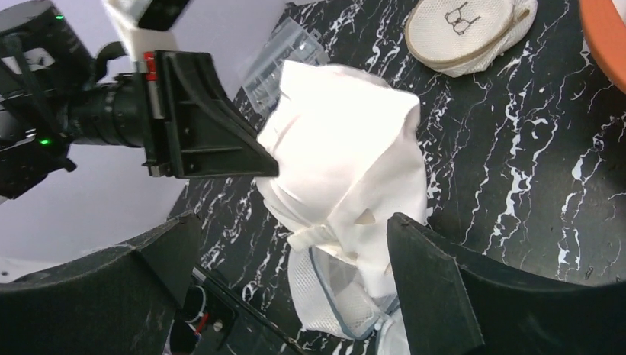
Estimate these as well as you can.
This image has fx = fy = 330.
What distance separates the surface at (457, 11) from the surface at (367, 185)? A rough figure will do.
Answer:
About 433 millimeters apart.
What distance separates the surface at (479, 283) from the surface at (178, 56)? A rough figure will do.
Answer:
About 246 millimeters apart.
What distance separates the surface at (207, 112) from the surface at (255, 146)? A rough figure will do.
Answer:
About 45 millimeters apart.
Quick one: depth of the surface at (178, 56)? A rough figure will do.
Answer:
The camera is 243 millimeters from the surface at (178, 56).
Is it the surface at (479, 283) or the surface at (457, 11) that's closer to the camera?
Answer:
It's the surface at (479, 283).
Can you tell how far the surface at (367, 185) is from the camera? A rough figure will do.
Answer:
That's 255 millimeters.
